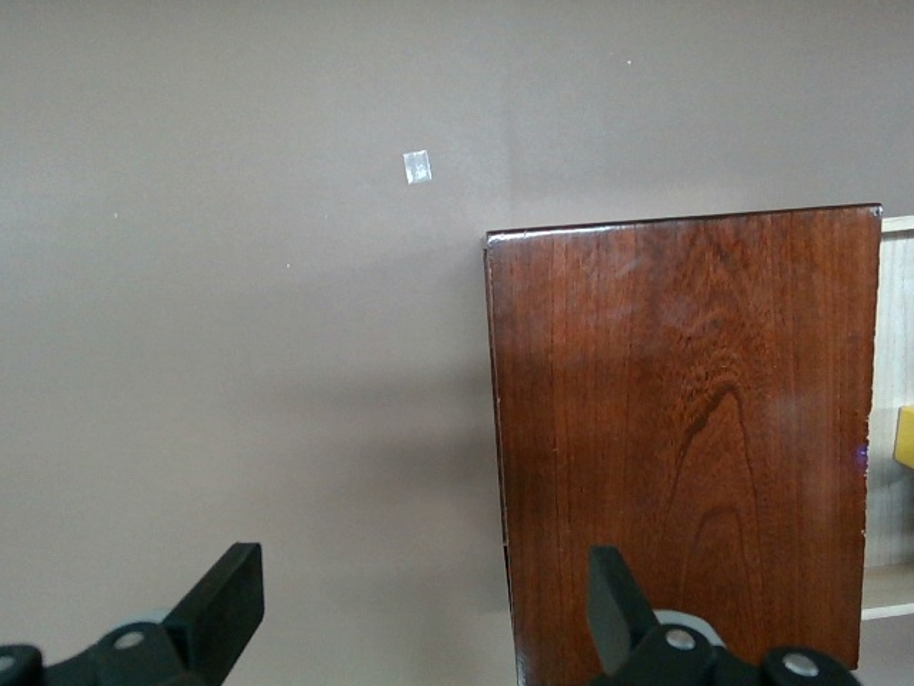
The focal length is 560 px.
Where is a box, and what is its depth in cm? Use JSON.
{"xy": [686, 428], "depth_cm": 37.8}
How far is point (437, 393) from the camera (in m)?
0.591
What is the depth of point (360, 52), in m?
0.531
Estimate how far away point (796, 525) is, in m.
0.390
